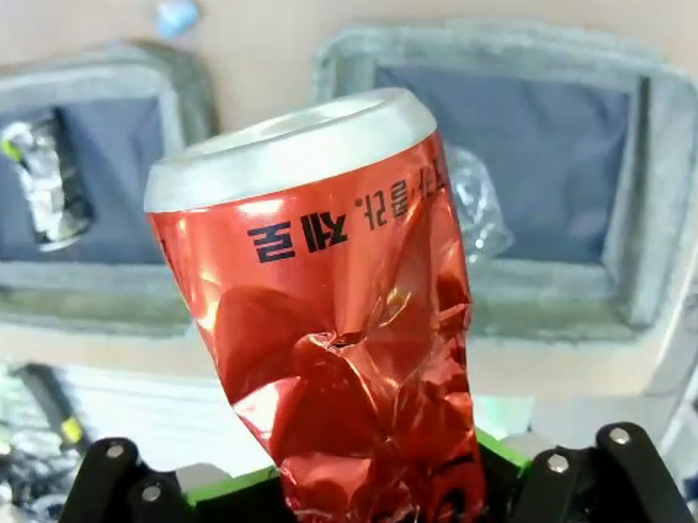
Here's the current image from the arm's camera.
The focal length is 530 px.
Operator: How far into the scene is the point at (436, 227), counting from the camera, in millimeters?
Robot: 98
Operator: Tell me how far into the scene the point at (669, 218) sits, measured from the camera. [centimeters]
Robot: 36.1
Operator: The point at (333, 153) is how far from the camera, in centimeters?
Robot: 8.3
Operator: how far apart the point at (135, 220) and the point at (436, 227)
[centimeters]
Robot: 40.5
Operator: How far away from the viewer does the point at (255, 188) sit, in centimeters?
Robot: 8.2
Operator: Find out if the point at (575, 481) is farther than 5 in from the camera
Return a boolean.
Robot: false
